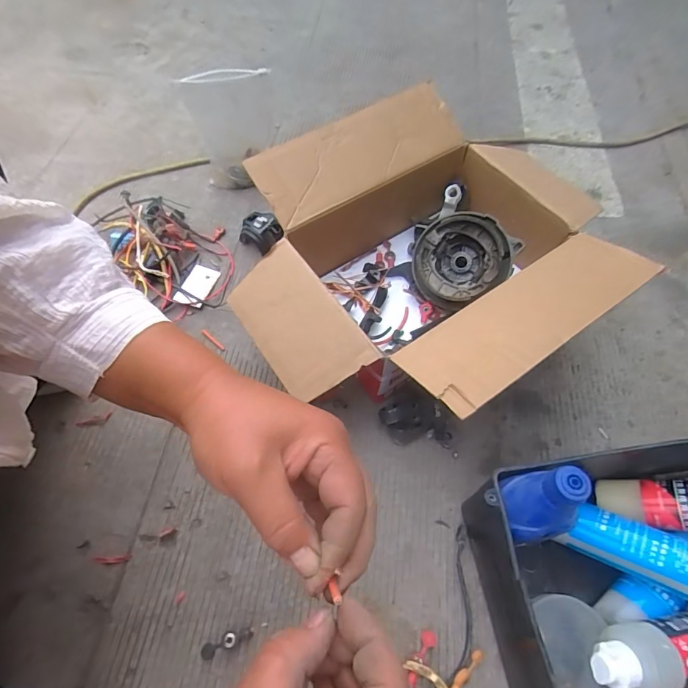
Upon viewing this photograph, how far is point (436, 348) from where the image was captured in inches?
17.39

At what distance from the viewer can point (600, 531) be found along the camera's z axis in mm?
424

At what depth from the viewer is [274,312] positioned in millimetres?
491

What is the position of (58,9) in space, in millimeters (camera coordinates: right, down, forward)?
(-789, -922, 1187)

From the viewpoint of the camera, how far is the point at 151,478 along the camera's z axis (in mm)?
502

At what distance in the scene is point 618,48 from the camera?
103.1 centimetres

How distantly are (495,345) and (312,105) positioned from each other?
772 millimetres

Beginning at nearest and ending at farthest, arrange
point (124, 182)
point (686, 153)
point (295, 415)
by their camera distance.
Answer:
point (295, 415) < point (124, 182) < point (686, 153)

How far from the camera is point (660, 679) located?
326mm

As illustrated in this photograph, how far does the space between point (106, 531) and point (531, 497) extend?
43.9cm

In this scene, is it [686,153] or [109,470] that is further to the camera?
[686,153]

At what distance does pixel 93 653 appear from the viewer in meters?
0.417

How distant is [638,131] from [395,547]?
0.966 meters

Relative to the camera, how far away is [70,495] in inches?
19.34

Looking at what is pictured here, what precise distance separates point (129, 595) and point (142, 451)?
0.150 metres

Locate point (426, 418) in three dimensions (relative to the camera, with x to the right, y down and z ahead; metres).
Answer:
(0.098, 0.089, 0.510)

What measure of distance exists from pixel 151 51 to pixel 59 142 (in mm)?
357

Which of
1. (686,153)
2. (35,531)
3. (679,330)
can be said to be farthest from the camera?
(686,153)

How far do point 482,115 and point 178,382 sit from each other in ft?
3.033

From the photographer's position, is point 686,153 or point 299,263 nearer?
point 299,263

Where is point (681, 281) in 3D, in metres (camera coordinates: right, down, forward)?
(0.533, -0.099, 0.678)

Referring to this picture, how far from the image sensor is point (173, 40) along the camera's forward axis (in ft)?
3.315

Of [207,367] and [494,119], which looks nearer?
[207,367]
